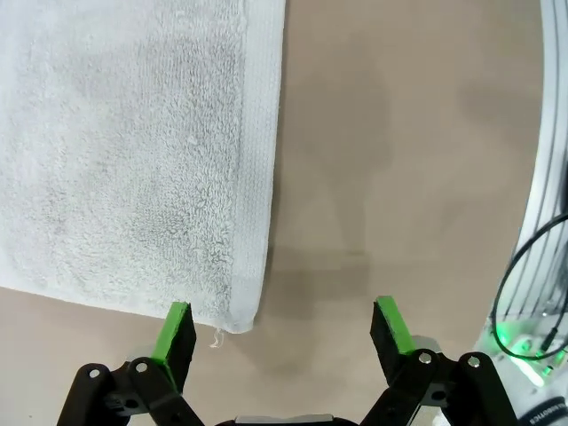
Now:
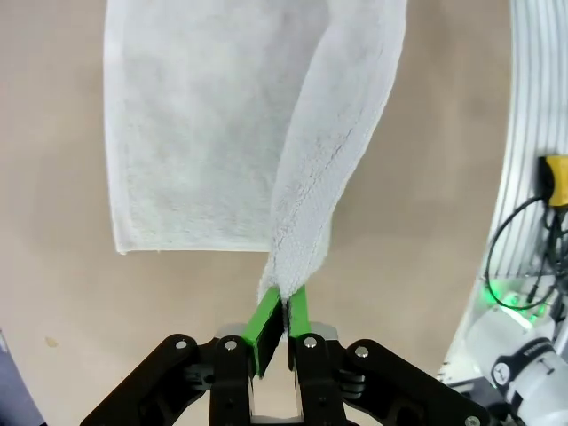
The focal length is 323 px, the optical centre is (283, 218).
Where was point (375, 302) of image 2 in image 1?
[302, 389]
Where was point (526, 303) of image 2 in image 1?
[540, 352]
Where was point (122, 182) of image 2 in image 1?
out of view
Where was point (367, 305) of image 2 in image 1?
[290, 392]
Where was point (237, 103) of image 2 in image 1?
[60, 93]
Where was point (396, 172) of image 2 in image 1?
[323, 193]
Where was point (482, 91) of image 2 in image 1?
[492, 46]
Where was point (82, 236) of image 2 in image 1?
out of view
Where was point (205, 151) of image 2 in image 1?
[31, 167]
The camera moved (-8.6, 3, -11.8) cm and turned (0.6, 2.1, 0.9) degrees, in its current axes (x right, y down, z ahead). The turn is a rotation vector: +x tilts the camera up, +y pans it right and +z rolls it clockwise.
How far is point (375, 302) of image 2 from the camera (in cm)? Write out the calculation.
Match in image 1: (302, 389)
Lens distortion: too large to triangulate
Estimated depth ≈ 30.9 cm
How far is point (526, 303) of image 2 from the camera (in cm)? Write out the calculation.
Match in image 1: (540, 352)
Lens distortion: too large to triangulate
Estimated depth ≈ 44.3 cm
